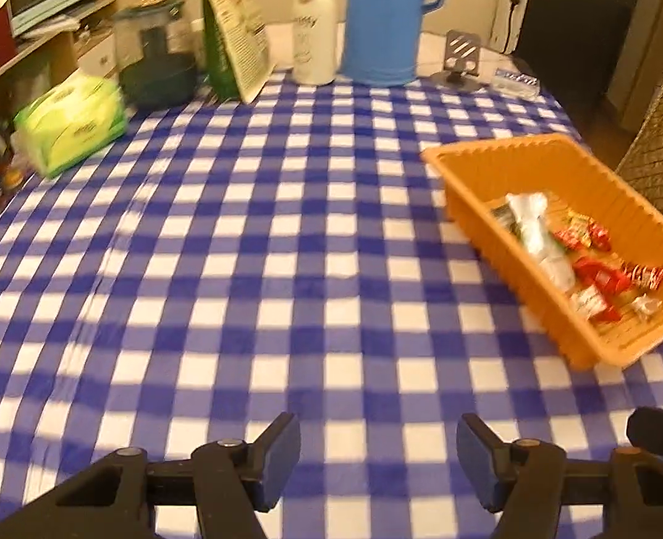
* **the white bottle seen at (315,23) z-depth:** 24.5 in.
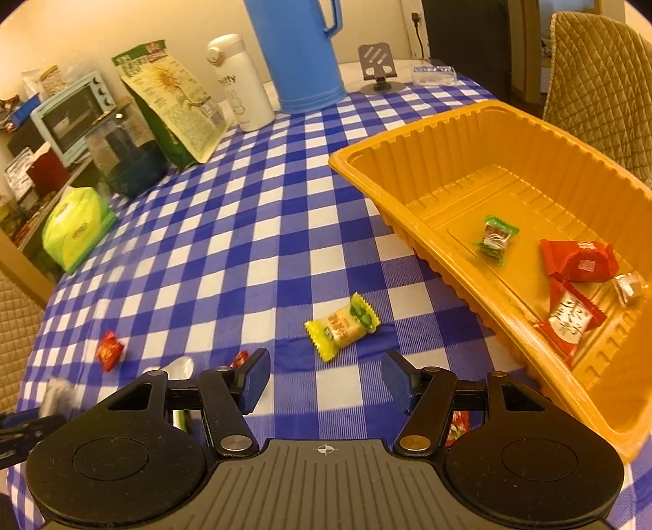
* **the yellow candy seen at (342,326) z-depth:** 7.9 in.
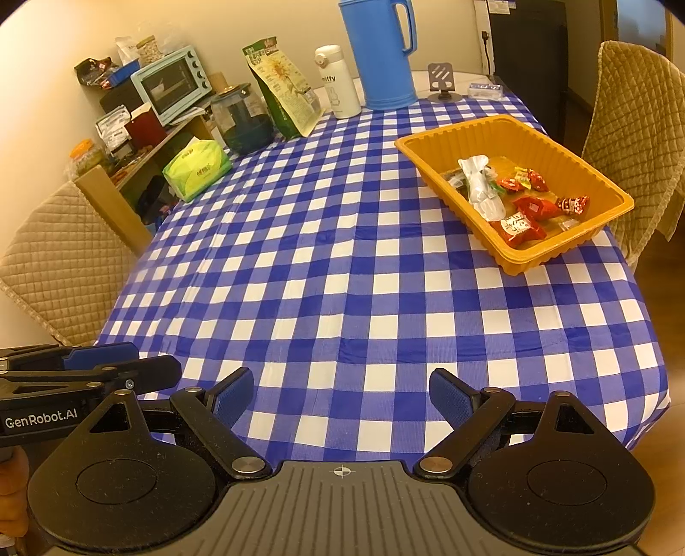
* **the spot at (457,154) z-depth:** 17.3 in.
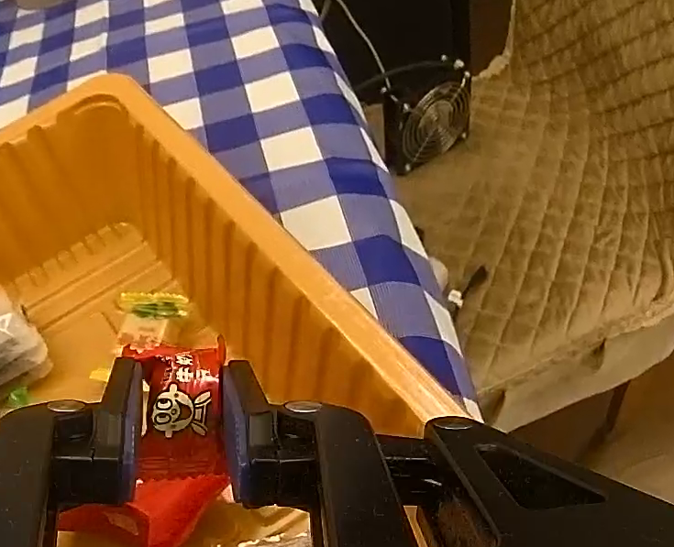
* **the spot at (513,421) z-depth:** 29.3 in.
